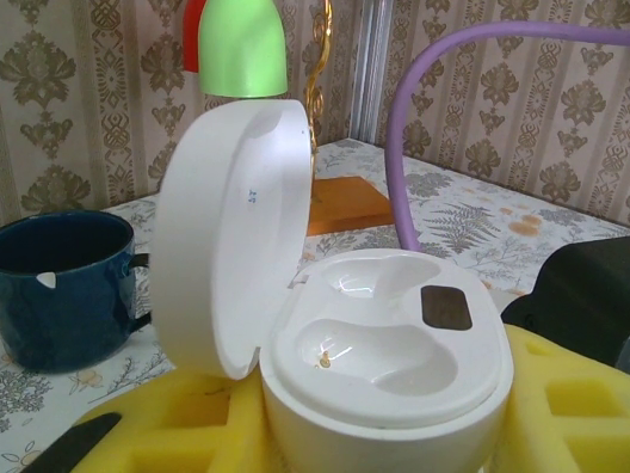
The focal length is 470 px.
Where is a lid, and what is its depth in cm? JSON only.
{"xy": [198, 300], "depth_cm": 5.3}
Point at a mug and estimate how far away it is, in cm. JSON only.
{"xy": [65, 278], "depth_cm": 29.0}
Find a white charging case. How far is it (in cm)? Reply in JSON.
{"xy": [381, 348], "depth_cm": 7.0}
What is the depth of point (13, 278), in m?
0.28
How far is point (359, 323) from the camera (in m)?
0.07
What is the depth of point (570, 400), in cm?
6.8
